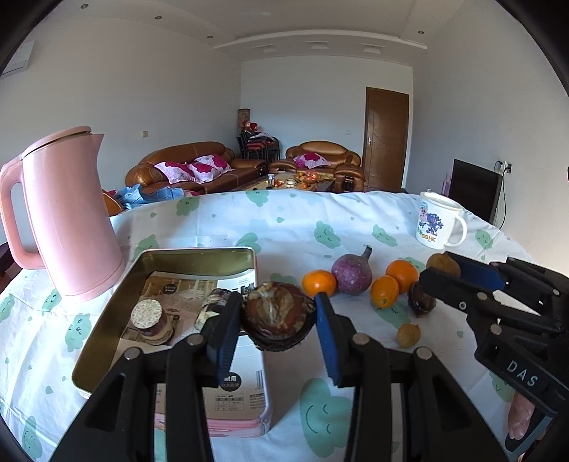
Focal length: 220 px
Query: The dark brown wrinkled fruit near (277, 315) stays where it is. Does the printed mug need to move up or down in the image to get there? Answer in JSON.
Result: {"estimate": "down"}
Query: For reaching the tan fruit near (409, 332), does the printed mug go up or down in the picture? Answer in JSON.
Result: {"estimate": "down"}
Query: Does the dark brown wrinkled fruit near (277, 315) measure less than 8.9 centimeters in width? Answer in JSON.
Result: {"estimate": true}
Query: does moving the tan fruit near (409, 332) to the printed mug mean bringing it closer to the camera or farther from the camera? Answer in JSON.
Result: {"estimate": "farther"}
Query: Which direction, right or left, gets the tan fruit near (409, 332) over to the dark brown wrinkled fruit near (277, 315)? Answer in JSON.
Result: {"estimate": "left"}
